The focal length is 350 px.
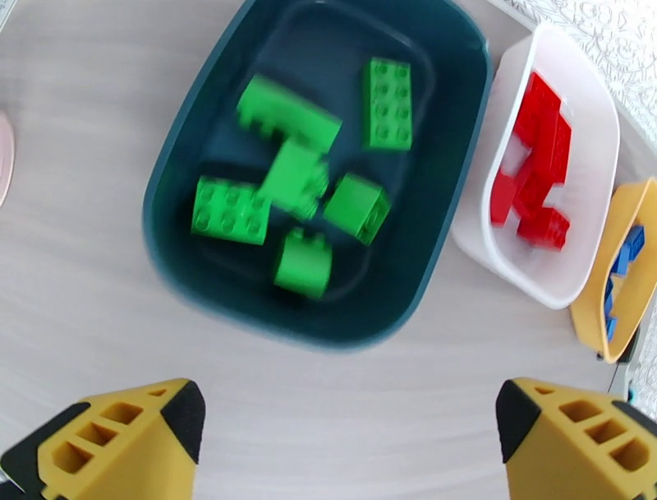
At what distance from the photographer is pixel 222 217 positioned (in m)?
0.20

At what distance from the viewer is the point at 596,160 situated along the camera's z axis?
27.6 centimetres

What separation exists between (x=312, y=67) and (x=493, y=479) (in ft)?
1.72

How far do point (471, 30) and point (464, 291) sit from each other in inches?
8.41

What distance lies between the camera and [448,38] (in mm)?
210

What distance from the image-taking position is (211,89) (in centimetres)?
16.6

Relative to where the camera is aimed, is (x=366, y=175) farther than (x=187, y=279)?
Yes

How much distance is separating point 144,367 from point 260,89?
207mm

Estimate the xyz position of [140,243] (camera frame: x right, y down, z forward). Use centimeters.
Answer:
(-13.4, -0.2, 20.5)

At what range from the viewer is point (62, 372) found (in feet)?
0.62

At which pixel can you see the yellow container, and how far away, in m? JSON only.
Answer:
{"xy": [596, 321], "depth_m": 0.278}

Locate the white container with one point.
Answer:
[526,271]

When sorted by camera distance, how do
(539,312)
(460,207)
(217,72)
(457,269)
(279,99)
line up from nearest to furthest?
(217,72) < (279,99) < (460,207) < (457,269) < (539,312)

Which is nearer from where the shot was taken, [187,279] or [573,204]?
[187,279]

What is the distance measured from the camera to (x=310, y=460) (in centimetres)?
26.0

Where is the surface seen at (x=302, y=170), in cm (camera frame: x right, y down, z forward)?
(-2.0, -4.3, 19.8)

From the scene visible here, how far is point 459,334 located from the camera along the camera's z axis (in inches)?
11.47

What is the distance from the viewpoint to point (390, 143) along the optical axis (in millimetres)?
228

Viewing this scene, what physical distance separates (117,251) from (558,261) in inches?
14.83

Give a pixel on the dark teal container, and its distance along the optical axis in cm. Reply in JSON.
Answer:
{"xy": [328, 332], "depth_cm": 19.6}
